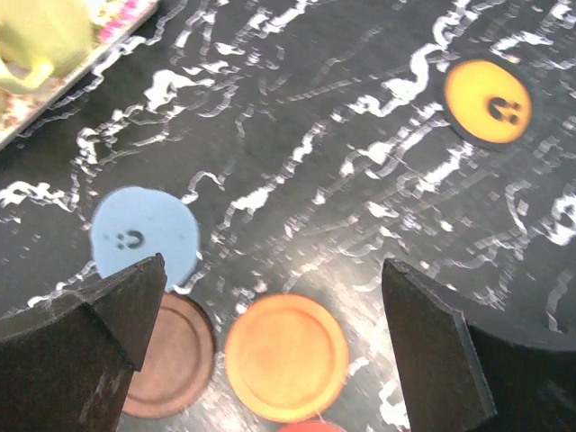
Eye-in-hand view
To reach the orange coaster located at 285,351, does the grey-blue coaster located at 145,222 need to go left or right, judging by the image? right
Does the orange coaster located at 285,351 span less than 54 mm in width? no
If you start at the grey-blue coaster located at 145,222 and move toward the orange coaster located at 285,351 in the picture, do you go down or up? down
